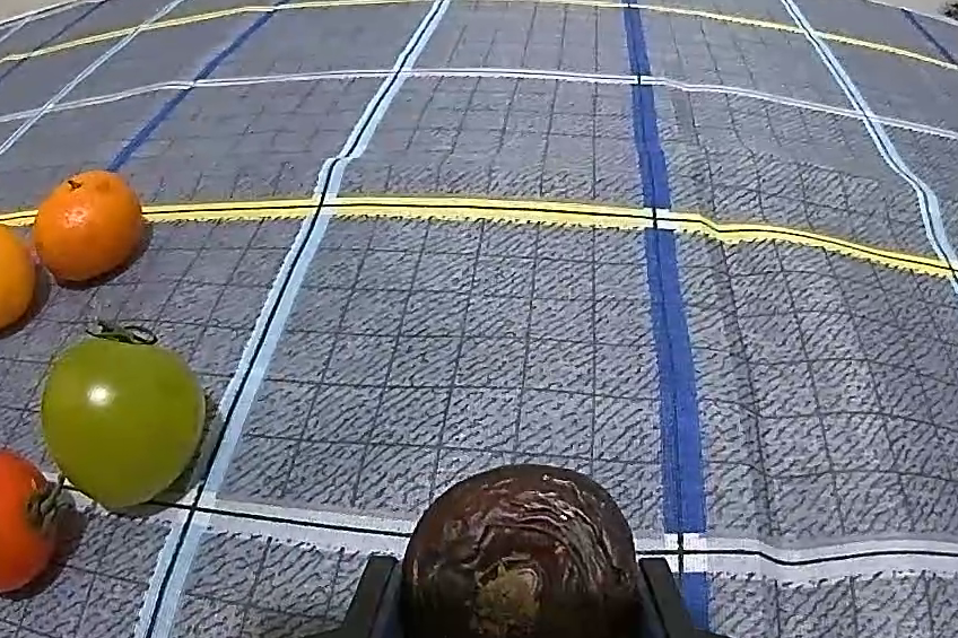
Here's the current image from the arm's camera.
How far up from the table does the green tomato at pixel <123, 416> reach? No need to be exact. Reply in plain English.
I'd say 3 cm.

